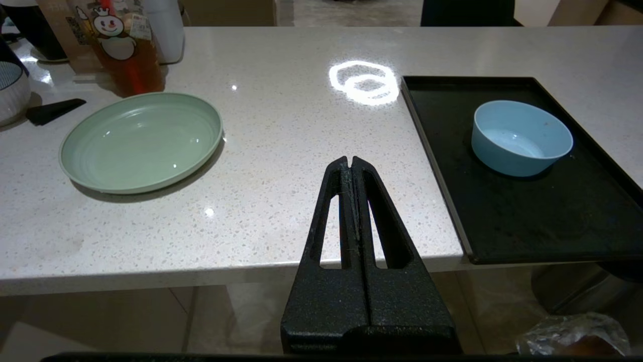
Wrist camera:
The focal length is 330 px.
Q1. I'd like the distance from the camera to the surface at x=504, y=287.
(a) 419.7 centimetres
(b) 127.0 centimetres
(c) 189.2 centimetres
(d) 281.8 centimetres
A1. b

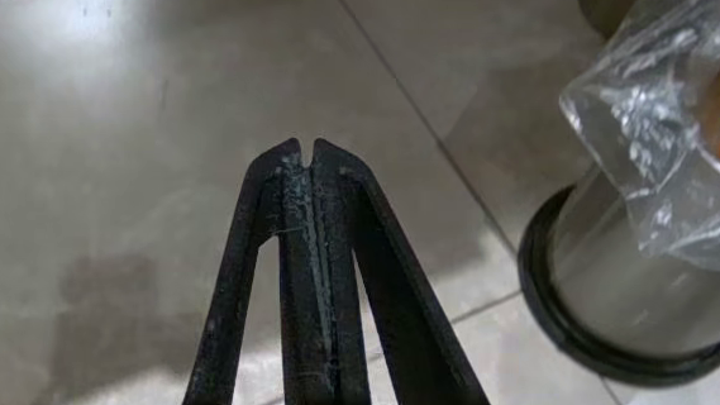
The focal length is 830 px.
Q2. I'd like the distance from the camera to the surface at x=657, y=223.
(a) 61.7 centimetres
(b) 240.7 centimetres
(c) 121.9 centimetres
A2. a

